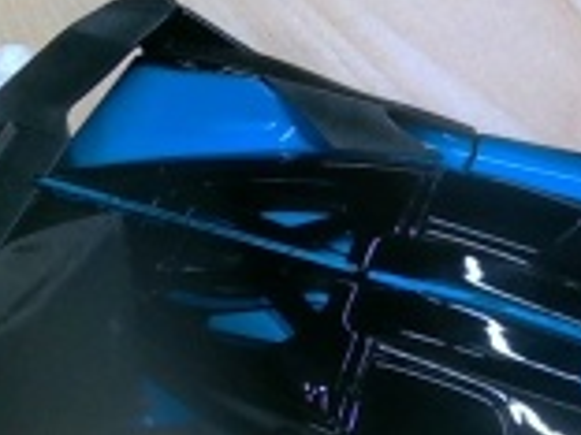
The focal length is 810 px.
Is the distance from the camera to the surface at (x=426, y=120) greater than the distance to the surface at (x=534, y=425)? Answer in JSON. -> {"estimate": true}
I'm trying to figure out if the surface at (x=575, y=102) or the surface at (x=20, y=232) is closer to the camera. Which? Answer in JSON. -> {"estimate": "surface at (x=20, y=232)"}
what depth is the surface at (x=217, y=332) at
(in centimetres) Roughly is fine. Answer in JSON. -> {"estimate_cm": 10}
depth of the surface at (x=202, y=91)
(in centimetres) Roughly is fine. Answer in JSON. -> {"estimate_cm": 12}
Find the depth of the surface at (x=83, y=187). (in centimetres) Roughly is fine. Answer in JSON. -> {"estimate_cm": 11}
